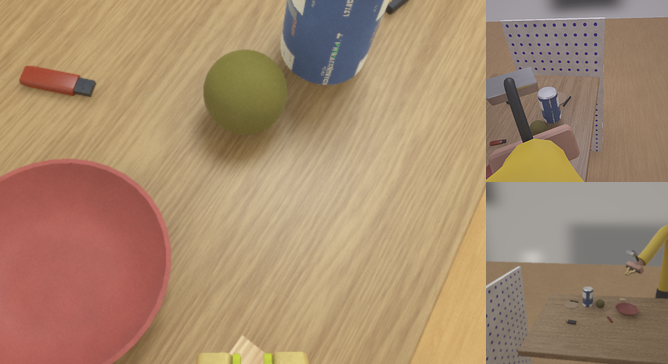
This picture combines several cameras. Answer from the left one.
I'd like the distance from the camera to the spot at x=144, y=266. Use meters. 0.319 meters or so.
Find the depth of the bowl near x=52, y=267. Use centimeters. Somewhere near 32.4 centimeters.
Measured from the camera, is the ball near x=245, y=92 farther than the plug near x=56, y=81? No
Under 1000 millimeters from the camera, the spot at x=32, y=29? Yes
